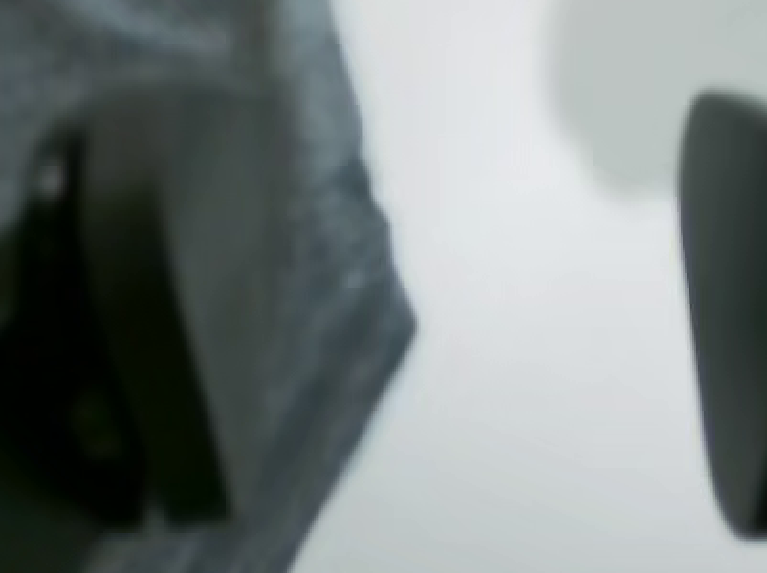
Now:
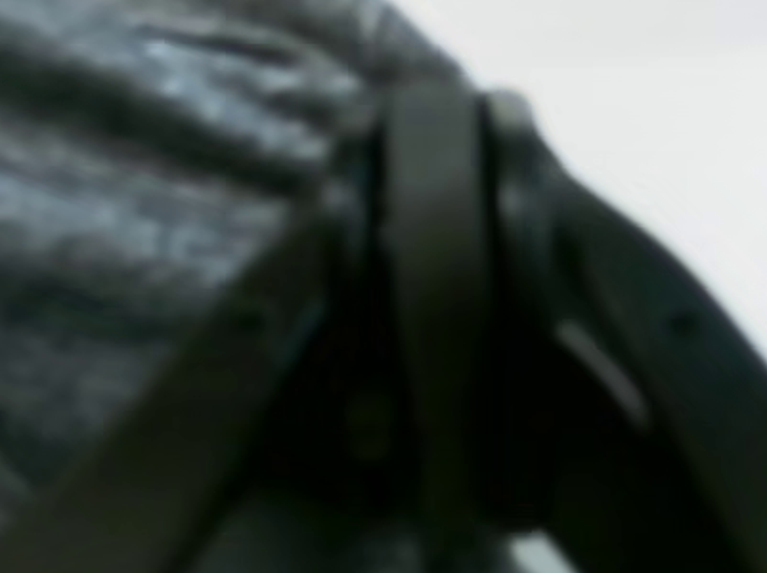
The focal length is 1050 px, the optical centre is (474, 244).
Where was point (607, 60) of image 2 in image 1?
out of view
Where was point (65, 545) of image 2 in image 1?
on the gripper
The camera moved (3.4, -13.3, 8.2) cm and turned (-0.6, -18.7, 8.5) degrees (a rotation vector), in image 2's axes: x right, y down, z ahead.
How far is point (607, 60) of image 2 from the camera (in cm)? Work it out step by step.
Match in image 1: out of view, so can't triangulate
Depth by eye ≈ 21.5 cm
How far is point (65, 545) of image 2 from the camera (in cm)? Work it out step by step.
Match in image 1: it moves with the camera, so can't triangulate
Depth by eye ≈ 6.4 cm
